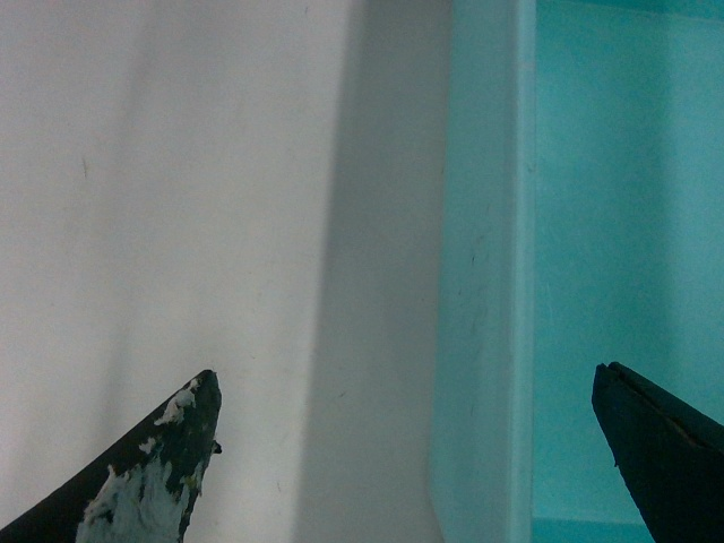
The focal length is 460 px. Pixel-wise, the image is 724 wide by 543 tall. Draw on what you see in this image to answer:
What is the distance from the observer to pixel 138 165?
0.560 feet

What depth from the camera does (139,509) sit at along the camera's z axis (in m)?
0.07

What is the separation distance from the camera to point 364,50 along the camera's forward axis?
19.1 centimetres

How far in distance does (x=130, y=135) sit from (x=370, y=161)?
3.59 inches

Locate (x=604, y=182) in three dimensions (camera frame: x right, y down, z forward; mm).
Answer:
(95, -41, 187)

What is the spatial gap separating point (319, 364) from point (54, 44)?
0.16 m

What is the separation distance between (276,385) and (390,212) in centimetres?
7.7

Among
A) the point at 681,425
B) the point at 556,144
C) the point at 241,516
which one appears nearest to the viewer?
the point at 681,425

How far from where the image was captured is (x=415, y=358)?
0.17 m

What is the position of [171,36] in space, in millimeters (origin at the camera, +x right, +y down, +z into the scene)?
(-80, -99, 183)

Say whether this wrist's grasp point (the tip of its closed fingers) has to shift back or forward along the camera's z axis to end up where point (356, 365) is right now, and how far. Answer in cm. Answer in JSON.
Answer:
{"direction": "forward", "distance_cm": 6.7}

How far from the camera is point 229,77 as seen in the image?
18.2cm

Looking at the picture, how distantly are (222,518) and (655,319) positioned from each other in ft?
0.57

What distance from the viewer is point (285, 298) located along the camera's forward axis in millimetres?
168

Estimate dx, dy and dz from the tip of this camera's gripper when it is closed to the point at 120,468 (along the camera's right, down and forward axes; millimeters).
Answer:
(-47, 6, -31)

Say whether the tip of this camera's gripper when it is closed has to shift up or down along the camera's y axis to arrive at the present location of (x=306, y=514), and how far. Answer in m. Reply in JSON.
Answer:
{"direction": "down", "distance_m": 0.057}

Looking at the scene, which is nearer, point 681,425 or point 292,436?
point 681,425

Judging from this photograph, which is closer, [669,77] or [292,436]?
[292,436]

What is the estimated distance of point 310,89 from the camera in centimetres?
18.4

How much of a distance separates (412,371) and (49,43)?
0.19 meters

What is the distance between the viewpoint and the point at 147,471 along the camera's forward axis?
0.07m

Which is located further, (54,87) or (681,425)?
(54,87)

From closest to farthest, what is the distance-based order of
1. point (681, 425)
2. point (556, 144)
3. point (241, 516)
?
point (681, 425), point (241, 516), point (556, 144)

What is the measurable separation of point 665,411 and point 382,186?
0.412ft

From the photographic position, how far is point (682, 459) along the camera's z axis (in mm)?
77

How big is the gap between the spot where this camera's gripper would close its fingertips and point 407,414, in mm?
73

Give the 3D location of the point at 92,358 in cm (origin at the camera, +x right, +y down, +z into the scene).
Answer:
(-9.8, 2.6, 16.0)
